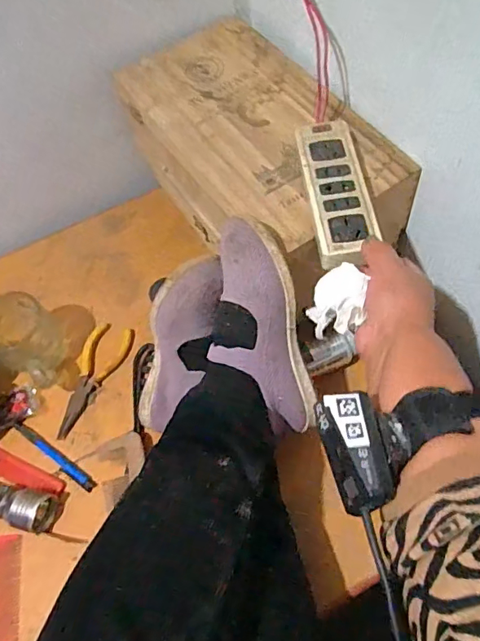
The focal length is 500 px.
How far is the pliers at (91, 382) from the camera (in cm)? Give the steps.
Opposite edges: (132, 329), (57, 439)
Physical size across the line of sight ≈ 16.6 cm
Size in the image = √((132 − 57)² + (439 − 329)²) = 133 px
Depth = focal length × physical size ÷ size in the image = 500 × 16.6 ÷ 133 = 62.4 cm
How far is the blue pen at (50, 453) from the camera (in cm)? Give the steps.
Opposite edges: (15, 424), (94, 488)
Physical size across the line of sight ≈ 11.8 cm
Size in the image = √((94 − 15)² + (488 − 424)²) = 102 px
Depth = focal length × physical size ÷ size in the image = 500 × 11.8 ÷ 102 = 57.8 cm
